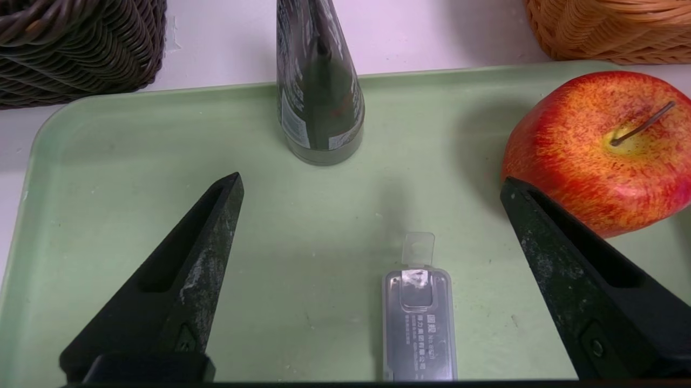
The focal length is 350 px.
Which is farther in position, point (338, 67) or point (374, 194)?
point (374, 194)

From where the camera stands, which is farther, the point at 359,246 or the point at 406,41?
the point at 406,41

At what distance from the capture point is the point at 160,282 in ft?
0.253

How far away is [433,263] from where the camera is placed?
19.8cm

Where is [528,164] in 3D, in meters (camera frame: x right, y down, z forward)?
(0.085, -0.015, 0.161)

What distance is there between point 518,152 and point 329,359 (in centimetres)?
14.2

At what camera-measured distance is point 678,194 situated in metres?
0.138

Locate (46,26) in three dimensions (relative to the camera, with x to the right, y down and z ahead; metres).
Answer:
(-0.119, -0.068, 0.138)

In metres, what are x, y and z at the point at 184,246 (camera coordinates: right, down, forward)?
(-0.040, 0.013, 0.087)

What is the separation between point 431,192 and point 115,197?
19.3 centimetres

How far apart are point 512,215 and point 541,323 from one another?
0.107 meters

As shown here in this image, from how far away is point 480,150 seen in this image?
0.219 meters

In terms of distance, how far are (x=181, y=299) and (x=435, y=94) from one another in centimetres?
20.5

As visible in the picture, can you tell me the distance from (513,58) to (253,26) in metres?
0.188

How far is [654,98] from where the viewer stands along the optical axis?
5.79 inches

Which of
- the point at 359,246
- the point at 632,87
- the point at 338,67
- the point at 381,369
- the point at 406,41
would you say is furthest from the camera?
the point at 406,41

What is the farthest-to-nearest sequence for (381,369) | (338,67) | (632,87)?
1. (381,369)
2. (632,87)
3. (338,67)

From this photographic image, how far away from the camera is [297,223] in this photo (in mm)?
206

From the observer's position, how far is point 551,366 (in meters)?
0.180

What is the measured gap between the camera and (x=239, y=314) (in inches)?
7.49

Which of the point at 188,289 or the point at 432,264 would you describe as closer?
the point at 188,289

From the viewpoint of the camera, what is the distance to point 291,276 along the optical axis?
0.196 meters

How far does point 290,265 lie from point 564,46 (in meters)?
0.218
